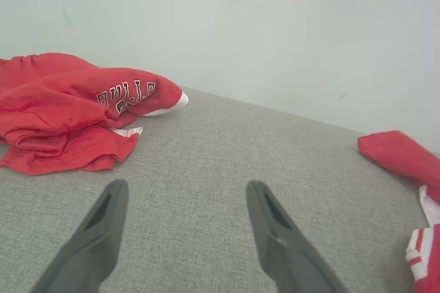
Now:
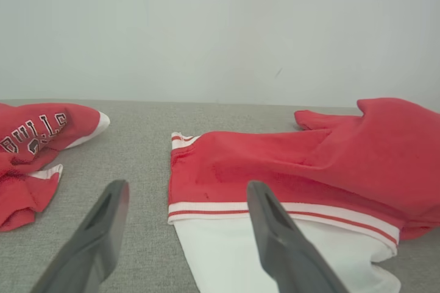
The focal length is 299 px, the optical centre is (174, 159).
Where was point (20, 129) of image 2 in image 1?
[117, 87]
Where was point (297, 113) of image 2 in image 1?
[360, 139]
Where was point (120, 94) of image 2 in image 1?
[185, 83]
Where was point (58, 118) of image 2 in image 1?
[148, 86]
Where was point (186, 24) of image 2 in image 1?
[266, 30]
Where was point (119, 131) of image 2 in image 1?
[189, 113]
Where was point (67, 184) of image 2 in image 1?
[142, 146]
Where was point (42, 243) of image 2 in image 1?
hidden
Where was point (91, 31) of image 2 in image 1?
[175, 19]
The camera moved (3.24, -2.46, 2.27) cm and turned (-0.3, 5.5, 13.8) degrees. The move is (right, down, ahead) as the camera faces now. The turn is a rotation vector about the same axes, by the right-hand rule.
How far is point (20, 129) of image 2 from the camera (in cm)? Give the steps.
In image 1: (117, 87)
Lens distortion: small
With the camera's turn undone = (117, 87) rotated by (0.3, -5.5, -13.8) degrees = (70, 103)
Disparity in x = 70 - 20 = 50 px
Pixels from centre = 70 - 174 = -104 px
Depth = (focal length · move right - pixels from centre · move ahead) / disparity = (299 · 3.24 - (-104) · 2.27) / 50 = (968.76 - (-236.08)) / 50 = 1204.84 / 50 = 24.1 cm
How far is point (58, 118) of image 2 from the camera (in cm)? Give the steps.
In image 1: (148, 86)
Lens distortion: small
With the camera's turn undone = (148, 86) rotated by (0.3, -5.5, -13.8) degrees = (102, 95)
Disparity in x = 102 - 58 = 44 px
Pixels from centre = 102 - 174 = -72 px
Depth = (focal length · move right - pixels from centre · move ahead) / disparity = (299 · 3.24 - (-72) · 2.27) / 44 = (968.76 - (-163.44)) / 44 = 1132.2 / 44 = 25.7 cm
